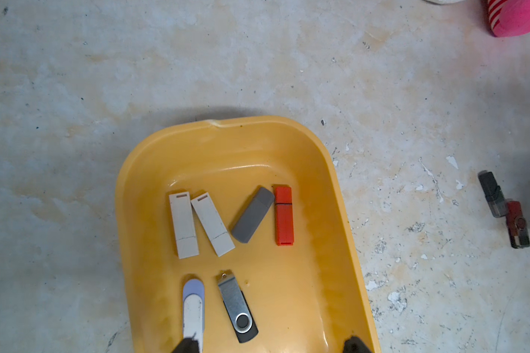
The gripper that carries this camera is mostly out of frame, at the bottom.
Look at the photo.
Operator: Moving forward 80 mm along where it's aimed, does the hand stay short of the red drive at 283,191? Answer yes or no.
Robot: Yes
Operator: does the gripper's pointing line pass within 28 mm of the red drive at 283,191
Answer yes or no.
Robot: Yes
